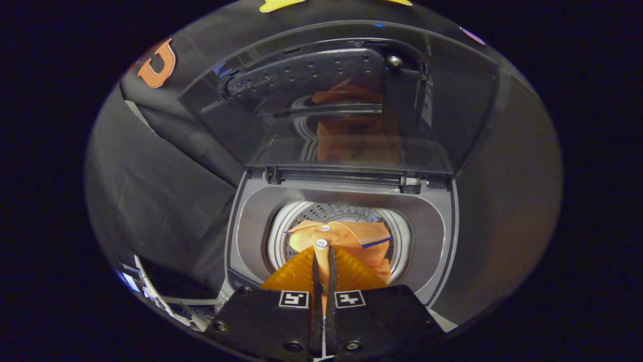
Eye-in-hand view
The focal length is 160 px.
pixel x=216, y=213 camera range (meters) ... 0.91
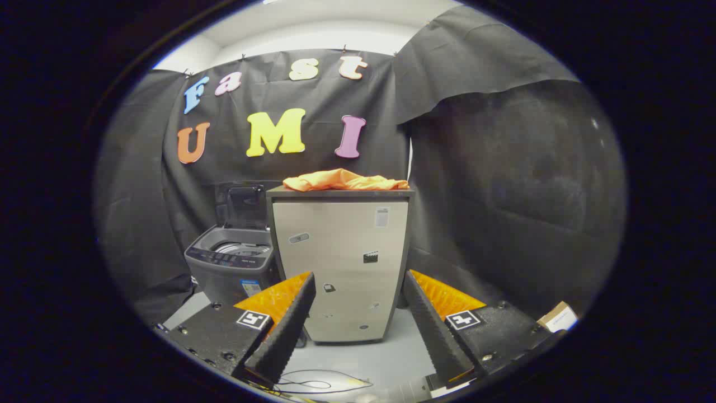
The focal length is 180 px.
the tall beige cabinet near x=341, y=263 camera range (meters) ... 0.47
